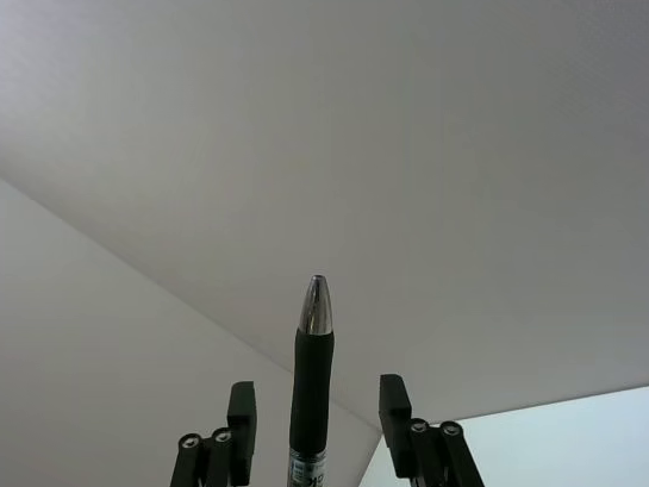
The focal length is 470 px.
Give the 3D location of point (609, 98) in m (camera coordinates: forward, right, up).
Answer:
(0.250, 0.148, 0.075)

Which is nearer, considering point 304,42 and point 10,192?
point 304,42

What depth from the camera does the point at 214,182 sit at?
1.562 feet

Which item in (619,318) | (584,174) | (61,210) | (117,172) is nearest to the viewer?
(584,174)

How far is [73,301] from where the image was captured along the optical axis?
71.6 cm

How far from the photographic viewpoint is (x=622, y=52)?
0.765ft

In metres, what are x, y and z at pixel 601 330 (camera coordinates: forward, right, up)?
(0.375, 0.219, -0.069)

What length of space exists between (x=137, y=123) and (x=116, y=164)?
10.0 cm

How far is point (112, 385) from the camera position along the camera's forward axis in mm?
697

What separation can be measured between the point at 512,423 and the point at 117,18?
537mm

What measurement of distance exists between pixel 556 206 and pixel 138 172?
0.424m

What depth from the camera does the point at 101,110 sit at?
0.472 m

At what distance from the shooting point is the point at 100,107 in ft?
1.541

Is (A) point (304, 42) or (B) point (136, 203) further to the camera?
(B) point (136, 203)

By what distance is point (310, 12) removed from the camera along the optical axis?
29.4cm

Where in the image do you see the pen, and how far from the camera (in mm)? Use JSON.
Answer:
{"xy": [312, 363], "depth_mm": 141}

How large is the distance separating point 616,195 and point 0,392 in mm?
768

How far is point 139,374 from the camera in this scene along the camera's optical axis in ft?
2.351
